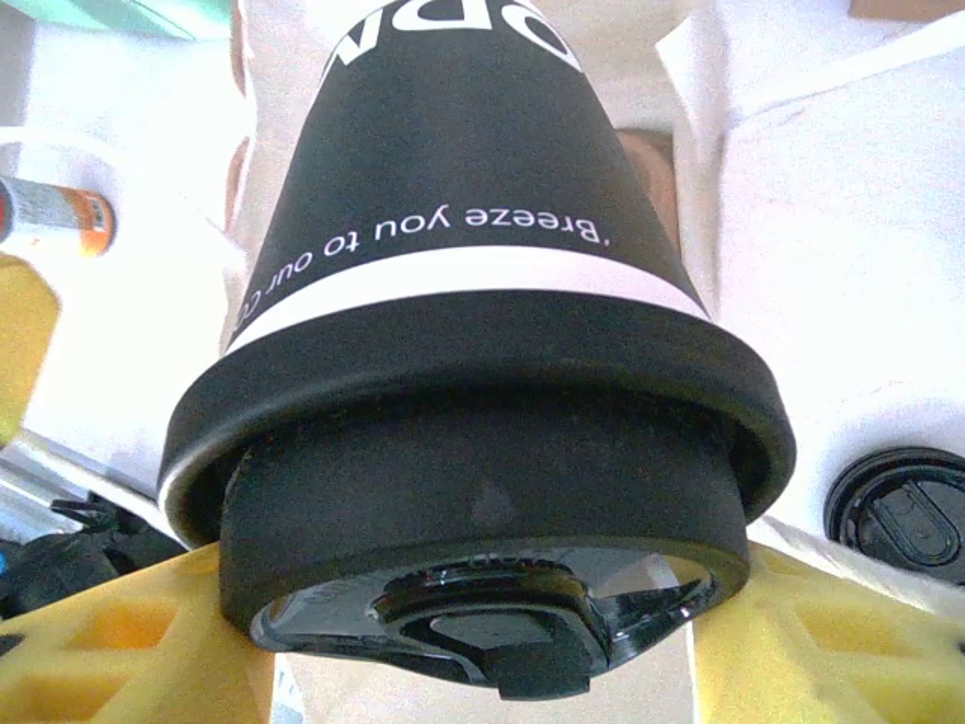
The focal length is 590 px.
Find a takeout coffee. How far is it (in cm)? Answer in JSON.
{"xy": [483, 302], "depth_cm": 6.1}
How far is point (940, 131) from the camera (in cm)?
32.3
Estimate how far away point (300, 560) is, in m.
0.06
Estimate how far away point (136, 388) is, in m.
0.50
